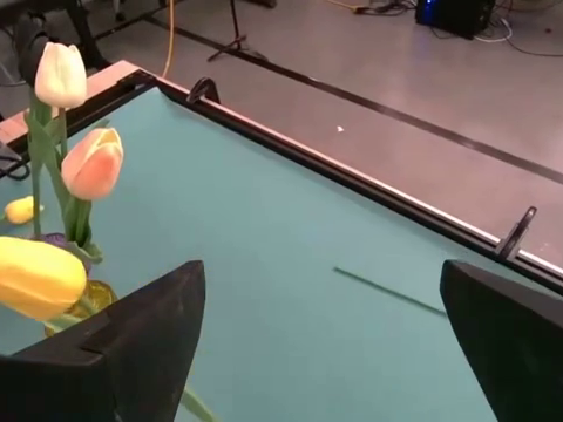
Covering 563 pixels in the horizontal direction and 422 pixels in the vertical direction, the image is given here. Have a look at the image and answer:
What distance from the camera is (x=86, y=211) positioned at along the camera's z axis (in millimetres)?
274

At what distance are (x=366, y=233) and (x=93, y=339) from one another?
49.5 centimetres

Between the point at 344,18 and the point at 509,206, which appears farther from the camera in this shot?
the point at 344,18

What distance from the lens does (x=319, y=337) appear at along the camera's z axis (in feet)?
1.463

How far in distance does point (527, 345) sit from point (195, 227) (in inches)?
20.51

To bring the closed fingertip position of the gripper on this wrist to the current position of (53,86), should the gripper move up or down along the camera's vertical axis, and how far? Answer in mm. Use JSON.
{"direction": "up", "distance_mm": 107}

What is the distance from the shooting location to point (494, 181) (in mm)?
1691

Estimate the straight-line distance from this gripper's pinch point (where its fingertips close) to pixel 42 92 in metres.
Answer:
0.271

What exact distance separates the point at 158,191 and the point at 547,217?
1605 millimetres

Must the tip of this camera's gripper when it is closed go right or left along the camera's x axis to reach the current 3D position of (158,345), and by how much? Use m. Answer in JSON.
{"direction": "left", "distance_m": 0.039}

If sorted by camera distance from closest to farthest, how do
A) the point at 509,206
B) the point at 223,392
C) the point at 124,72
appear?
the point at 223,392 → the point at 124,72 → the point at 509,206

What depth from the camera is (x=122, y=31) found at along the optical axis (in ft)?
9.539

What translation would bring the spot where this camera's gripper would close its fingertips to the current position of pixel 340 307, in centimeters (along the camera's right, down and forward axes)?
(5.8, 10.0, 35.9)

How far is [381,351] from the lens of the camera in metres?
0.430

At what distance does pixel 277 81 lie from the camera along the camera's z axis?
91.34 inches

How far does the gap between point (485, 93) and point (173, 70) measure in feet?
6.242

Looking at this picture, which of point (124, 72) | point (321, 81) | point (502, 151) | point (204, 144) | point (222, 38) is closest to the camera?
point (204, 144)

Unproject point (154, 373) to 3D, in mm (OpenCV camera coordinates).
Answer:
(-25, 31, 75)

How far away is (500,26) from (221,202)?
9.332ft

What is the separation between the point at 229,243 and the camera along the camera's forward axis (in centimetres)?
54.2

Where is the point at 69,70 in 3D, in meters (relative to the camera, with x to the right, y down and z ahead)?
(-0.150, -0.099, 0.274)

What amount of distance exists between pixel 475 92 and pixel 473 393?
2145 mm

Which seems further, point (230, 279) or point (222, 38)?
point (222, 38)

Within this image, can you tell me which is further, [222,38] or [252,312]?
[222,38]

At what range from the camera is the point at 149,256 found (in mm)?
538

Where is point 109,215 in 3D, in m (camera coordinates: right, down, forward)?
(-0.261, 0.006, 0.590)

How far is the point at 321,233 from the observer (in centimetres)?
54.0
